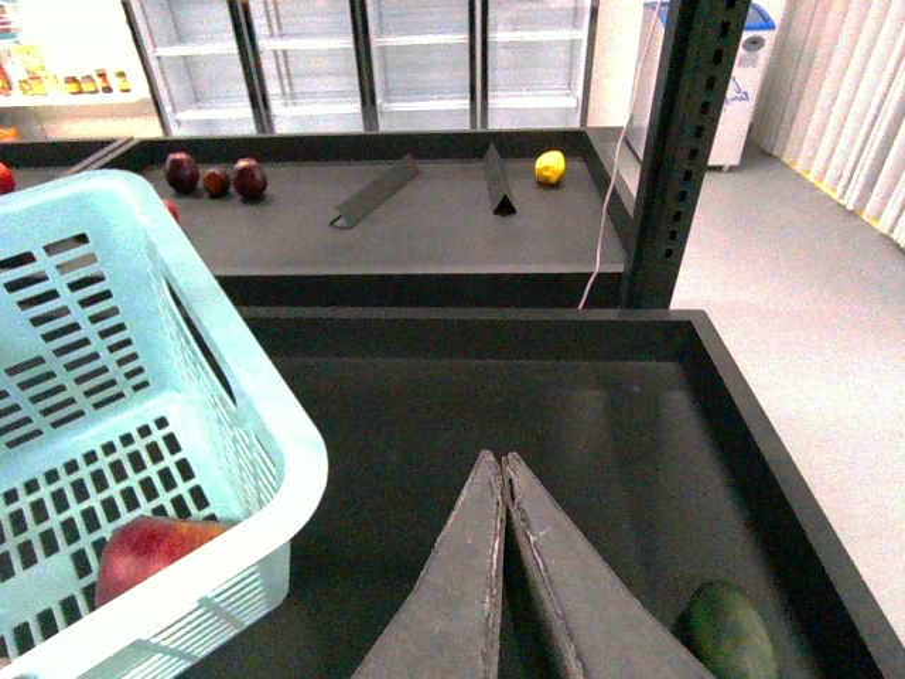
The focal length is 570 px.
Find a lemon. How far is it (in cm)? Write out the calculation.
Position in the image: (550, 167)
Edges: (550, 150), (550, 187)
Size in pixels = 187 − 150 = 37 px
Real size ≈ 8.5 cm
Distance = focal length × real size ÷ size in pixels = 570 × 8.5 ÷ 37 = 130.9 cm
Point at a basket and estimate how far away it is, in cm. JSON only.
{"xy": [170, 410], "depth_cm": 46.5}
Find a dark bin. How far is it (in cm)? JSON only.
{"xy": [788, 468], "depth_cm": 52.6}
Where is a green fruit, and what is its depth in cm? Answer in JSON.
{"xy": [731, 630], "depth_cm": 42.2}
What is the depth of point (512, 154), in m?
1.42
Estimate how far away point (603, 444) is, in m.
0.64
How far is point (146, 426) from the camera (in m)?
0.46
